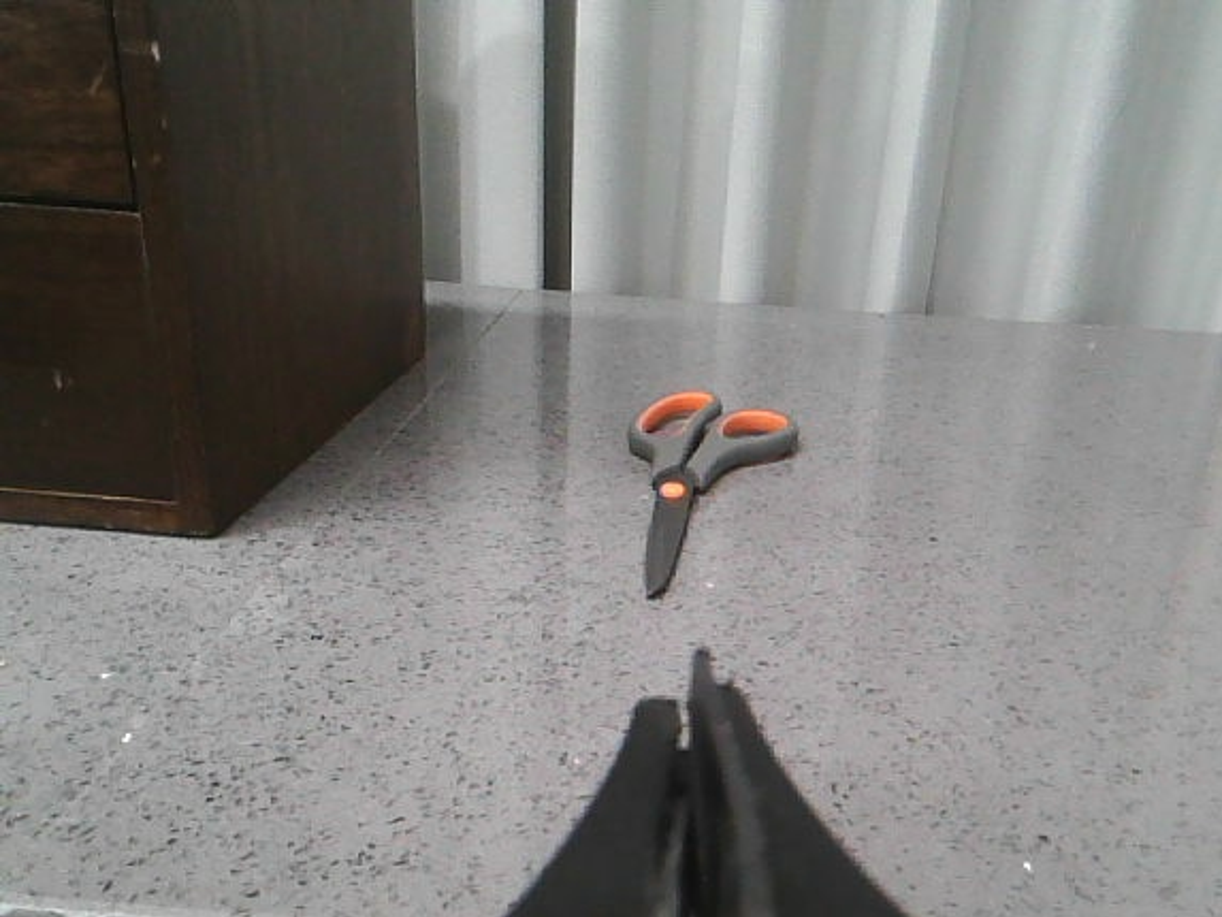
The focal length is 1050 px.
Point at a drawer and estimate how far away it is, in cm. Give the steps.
Location: (82, 361)
Edge pixels: (87, 210), (87, 491)
Size in the image = 491 - 210 = 281 px
Physical size ≈ 9.8 cm
Depth = focal length * physical size / size in the image = 1050 * 9.8 / 281 = 36.6 cm
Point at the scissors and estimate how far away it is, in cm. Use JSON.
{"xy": [689, 448], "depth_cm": 47.5}
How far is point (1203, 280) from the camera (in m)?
0.78
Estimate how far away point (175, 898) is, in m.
0.22
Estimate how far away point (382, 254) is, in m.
0.52
